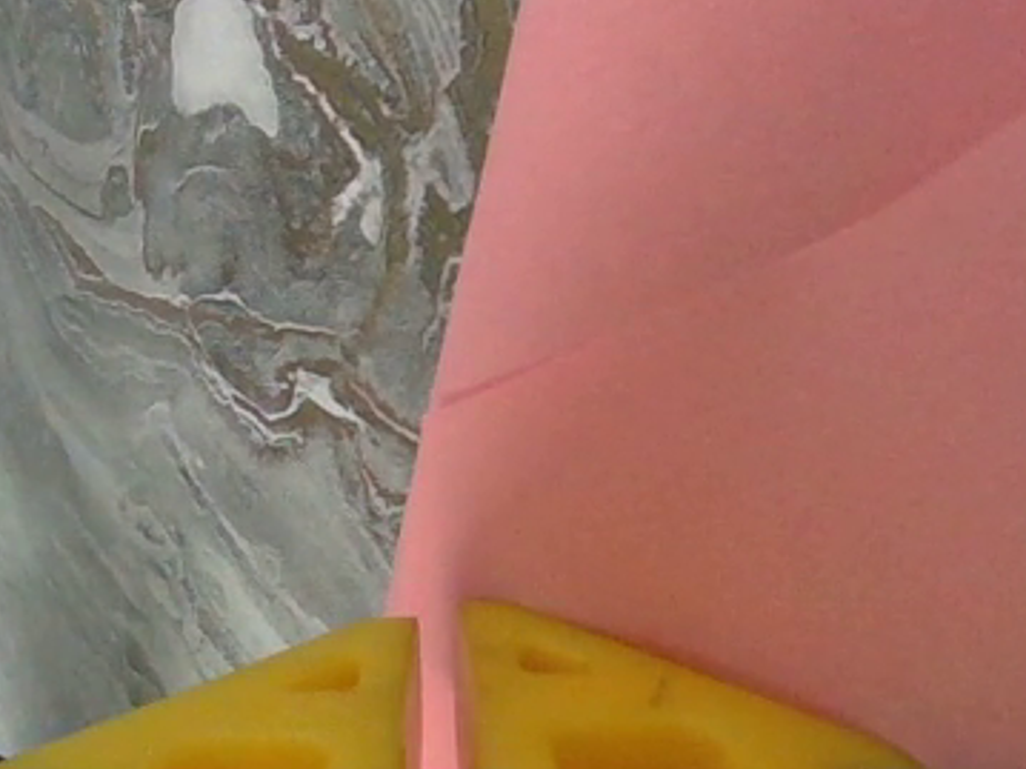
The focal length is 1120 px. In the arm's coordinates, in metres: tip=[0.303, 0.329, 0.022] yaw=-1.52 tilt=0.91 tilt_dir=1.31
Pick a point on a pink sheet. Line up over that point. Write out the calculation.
Pink sheet: at (895, 355)
Going straight down, the gripper lands at: (491, 641)
Gap right in the image ≈ 0.036 m
Gap up in the image ≈ 0.034 m
Image right, in the arm's axes = (cos(yaw), sin(yaw)) = (cos(-1.52), sin(-1.52)) = (0.051, -0.999)
Image up, in the arm's axes = (-sin(yaw), cos(yaw)) = (0.999, 0.051)
Move = gap right × image right + gap up × image up = 0.036 × (0.051, -0.999) + 0.034 × (0.999, 0.051) = (0.036, -0.034) m
Goal = tip + move = (0.303, 0.329) + (0.036, -0.034) = (0.339, 0.295) m
Length of the move = √(0.036² + (-0.034)²) = 0.050 m
Lined up before the move (within 0.02 m)? 0.050 ≥ 0.02, so no
